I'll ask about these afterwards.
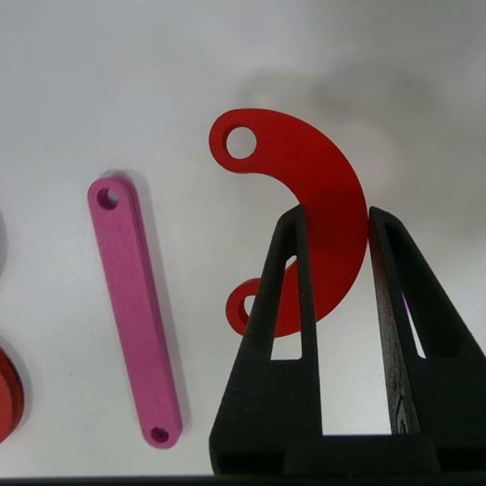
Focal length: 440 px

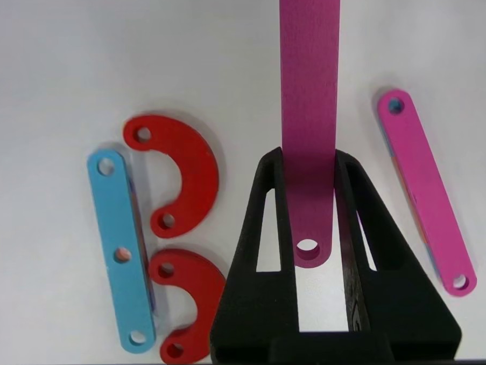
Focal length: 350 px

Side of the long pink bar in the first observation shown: left.
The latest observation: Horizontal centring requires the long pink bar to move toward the left.
